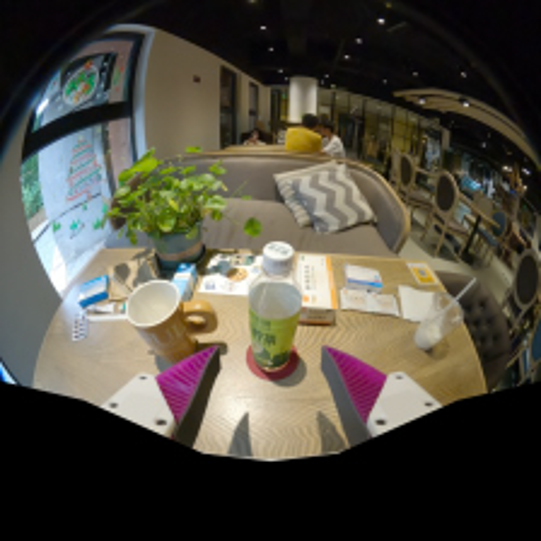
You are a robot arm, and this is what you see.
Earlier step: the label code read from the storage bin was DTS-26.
**Question:** Between the wooden table at <266, 416> and the round red coaster at <276, 373>, which is nearer the lens? Reply in plain English.
**Answer:** The closer one is the wooden table.

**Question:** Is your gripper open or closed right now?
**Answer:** Your gripper is open.

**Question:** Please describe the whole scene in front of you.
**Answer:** A wooden table holds a green-labelled bottle on a red coaster, a mug, a leafy potted plant, and assorted small boxes and papers. Behind it is a grey sofa with a zigzag-patterned cushion, beside a window with drawings on the glass. Further back, people are sitting in a dimly lit café with chairs and tables along the right.

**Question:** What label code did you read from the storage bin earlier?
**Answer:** DTS-26

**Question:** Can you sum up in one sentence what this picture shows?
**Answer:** A gripper with magenta inner pads reaches over a wooden café table holding a bottle, a mug, a potted plant and various small items.

